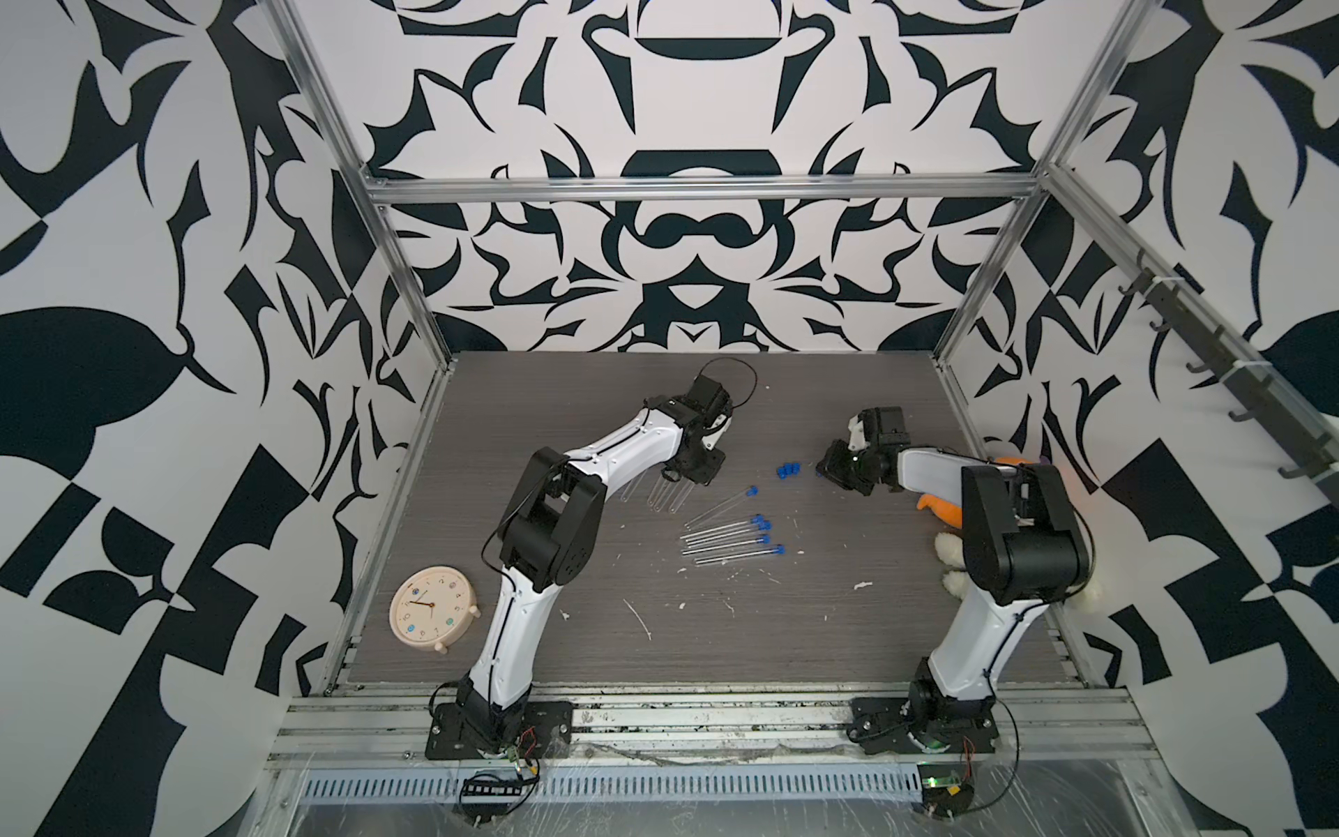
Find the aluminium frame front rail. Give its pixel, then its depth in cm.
(1037, 723), 76.9 cm
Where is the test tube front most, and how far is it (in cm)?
(778, 550), 92.3 cm
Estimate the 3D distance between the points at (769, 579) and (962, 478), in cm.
42.3
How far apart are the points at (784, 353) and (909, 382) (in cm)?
29.3
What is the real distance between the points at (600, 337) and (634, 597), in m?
0.623
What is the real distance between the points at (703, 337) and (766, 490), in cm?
42.5
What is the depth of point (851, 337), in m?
1.269
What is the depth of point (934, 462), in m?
0.666
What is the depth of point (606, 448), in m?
0.617
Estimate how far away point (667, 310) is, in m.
1.196
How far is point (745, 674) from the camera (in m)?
0.802
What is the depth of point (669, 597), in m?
0.879
